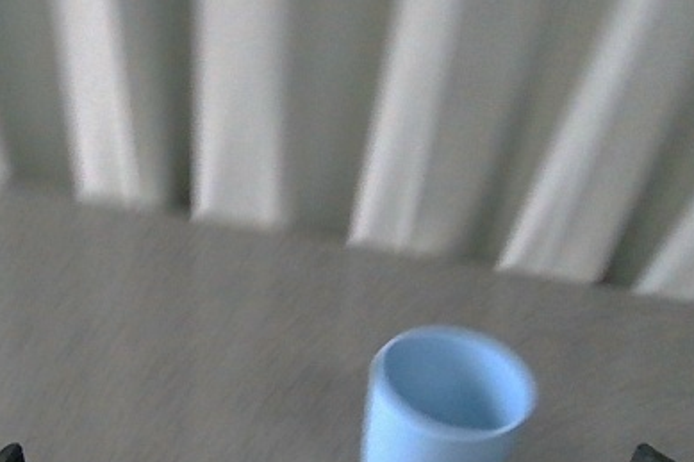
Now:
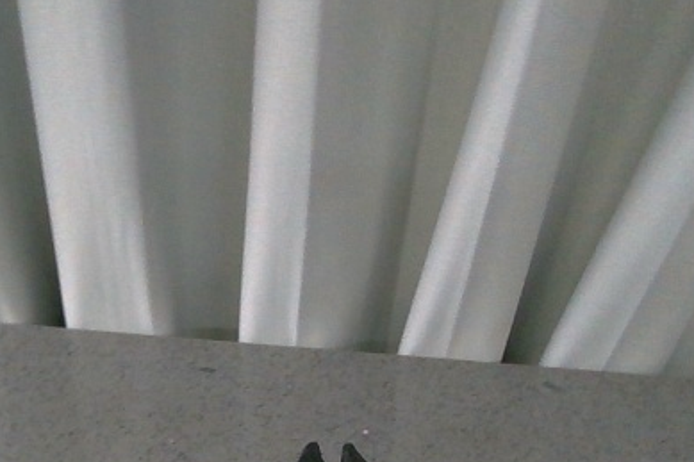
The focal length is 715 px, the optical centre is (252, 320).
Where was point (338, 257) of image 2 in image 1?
[454, 165]
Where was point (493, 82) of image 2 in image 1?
[626, 0]
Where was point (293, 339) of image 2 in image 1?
[402, 242]
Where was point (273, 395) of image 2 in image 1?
[380, 286]
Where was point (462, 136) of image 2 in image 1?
[589, 53]
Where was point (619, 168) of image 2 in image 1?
out of view
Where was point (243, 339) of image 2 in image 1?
[355, 238]
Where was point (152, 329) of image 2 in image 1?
[274, 221]
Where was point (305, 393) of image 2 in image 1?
[410, 287]
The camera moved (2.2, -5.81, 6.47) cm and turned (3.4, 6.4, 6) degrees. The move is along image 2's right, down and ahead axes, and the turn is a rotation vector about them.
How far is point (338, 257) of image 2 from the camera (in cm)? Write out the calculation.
In image 1: (454, 165)
Lens distortion: small
With the camera's turn undone = (454, 165) rotated by (-3.4, -6.4, -6) degrees = (354, 197)
Parallax in y = 197 - 257 = -60 px
Pixels from centre = 197 - 320 = -123 px
Depth = (focal length * move down - pixels from centre * move ahead) / parallax = (715 * (-5.81) - (-123) * 6.47) / (-60) = (-4154.15 - (-795.81)) / (-60) = -3358.34 / (-60) = 56.0 cm
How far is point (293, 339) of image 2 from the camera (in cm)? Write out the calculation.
In image 1: (402, 242)
Lens distortion: small
With the camera's turn undone = (402, 242) rotated by (-3.4, -6.4, -6) degrees = (313, 275)
Parallax in y = 275 - 339 = -64 px
Pixels from centre = 275 - 320 = -45 px
Depth = (focal length * move down - pixels from centre * move ahead) / parallax = (715 * (-5.81) - (-45) * 6.47) / (-64) = (-4154.15 - (-291.15)) / (-64) = -3863 / (-64) = 60.4 cm
